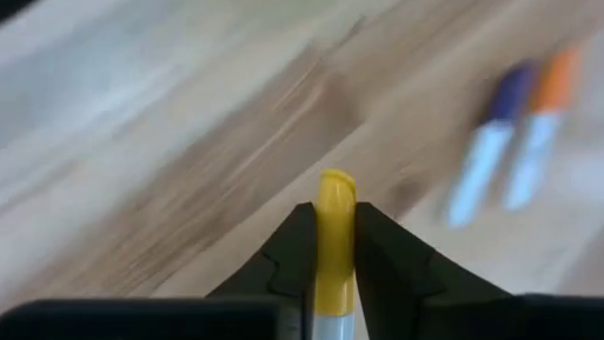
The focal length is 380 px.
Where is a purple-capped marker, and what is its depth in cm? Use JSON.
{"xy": [493, 134], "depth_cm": 17.3}
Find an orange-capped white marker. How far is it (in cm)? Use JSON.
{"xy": [551, 101], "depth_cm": 18.7}
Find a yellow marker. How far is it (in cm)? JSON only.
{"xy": [334, 206], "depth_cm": 9.9}
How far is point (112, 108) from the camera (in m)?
0.130
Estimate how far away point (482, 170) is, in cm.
17.1
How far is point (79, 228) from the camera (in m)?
0.125
